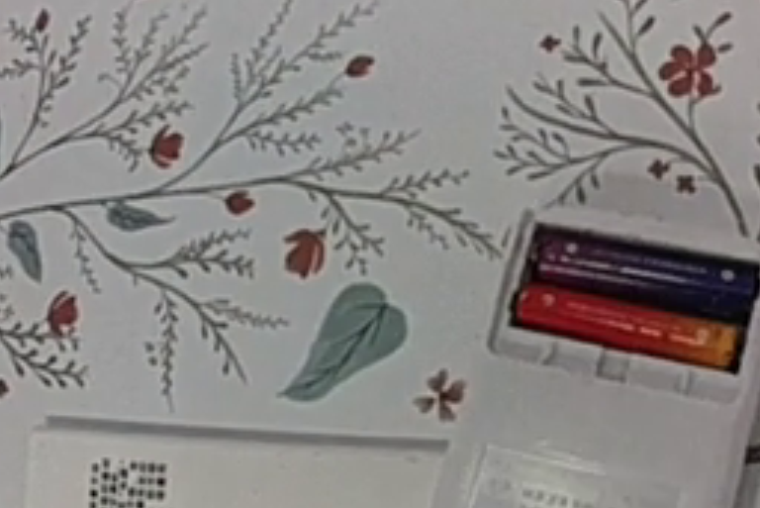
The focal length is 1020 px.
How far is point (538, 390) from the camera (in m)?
0.18
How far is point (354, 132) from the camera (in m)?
0.23
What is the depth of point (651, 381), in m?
0.18
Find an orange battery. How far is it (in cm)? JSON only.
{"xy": [550, 310], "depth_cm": 19.2}
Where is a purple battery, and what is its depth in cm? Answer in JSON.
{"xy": [675, 280], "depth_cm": 18.8}
